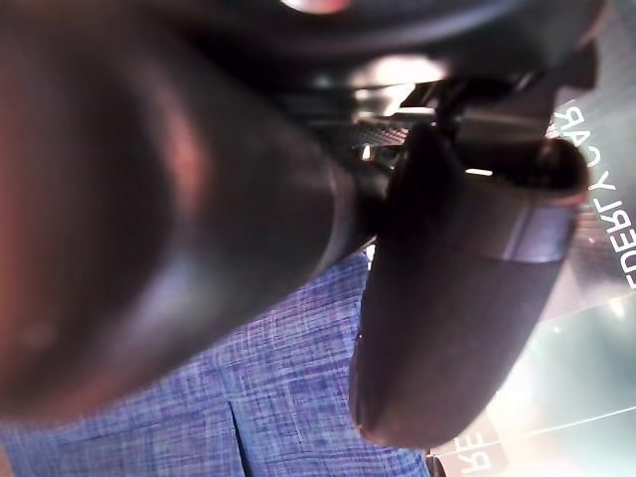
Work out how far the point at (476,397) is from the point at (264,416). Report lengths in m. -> About 0.146 meters.
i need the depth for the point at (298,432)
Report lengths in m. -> About 0.168 meters.
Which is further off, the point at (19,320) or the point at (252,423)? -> The point at (252,423).
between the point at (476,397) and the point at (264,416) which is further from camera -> The point at (264,416).
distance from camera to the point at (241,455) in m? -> About 0.178 meters.
